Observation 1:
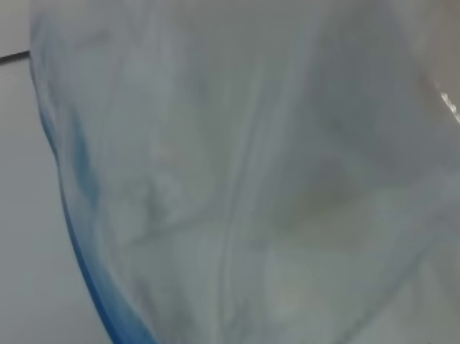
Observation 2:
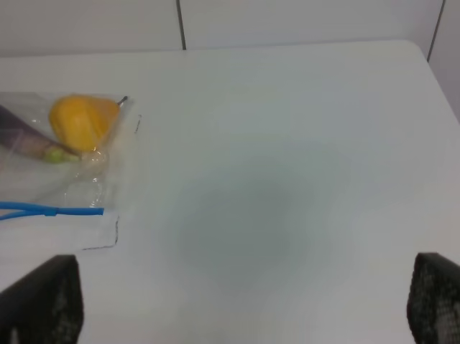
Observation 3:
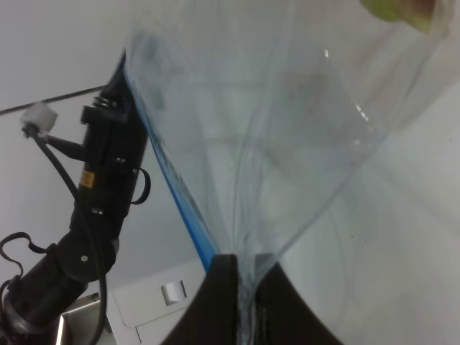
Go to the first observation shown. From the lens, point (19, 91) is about 64.2 centimetres away.
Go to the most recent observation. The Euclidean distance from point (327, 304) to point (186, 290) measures 83.9 centimetres.
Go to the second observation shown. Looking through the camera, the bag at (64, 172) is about 53.4 centimetres away.
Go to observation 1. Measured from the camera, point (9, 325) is 66.0 centimetres away.
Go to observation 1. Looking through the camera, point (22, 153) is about 65.0 centimetres away.
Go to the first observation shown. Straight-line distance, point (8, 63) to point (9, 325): 21.1 centimetres.
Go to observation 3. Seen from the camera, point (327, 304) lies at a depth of 46.4 centimetres.
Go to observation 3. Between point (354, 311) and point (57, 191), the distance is 51.8 centimetres.
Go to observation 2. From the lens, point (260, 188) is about 49.5 centimetres away.
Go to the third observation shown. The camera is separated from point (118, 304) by 123.4 centimetres.
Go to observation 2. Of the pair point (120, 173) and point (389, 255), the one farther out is point (120, 173).
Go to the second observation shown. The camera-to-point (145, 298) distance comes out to 41.3 centimetres.
